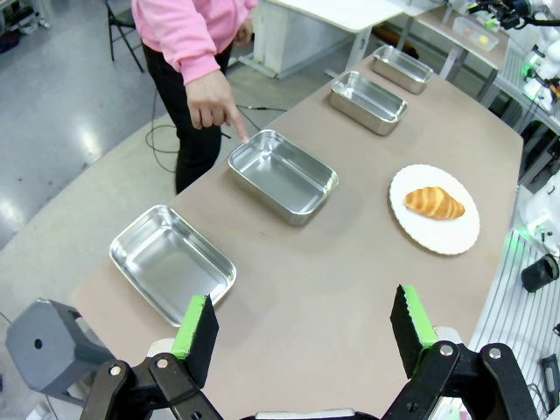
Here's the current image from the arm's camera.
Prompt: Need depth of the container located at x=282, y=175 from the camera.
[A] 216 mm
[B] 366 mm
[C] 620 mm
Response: C

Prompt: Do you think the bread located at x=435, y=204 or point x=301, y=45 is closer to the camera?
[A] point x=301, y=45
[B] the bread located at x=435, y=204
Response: B

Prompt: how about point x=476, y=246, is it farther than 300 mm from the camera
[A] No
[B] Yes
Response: B

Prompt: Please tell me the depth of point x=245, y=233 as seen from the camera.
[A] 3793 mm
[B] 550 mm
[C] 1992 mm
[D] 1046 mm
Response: B

